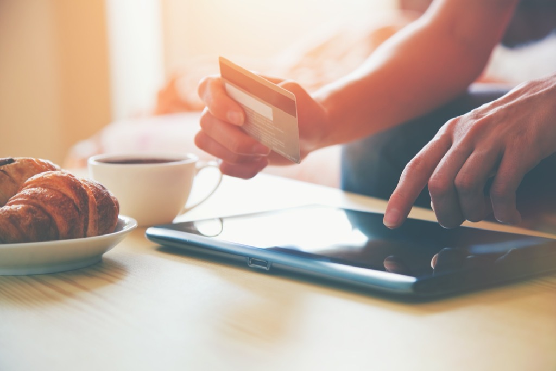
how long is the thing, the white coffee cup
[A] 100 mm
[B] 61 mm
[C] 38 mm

A

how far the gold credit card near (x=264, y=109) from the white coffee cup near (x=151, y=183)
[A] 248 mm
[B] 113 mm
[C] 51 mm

B

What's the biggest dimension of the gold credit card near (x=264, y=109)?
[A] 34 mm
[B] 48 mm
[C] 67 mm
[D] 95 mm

D

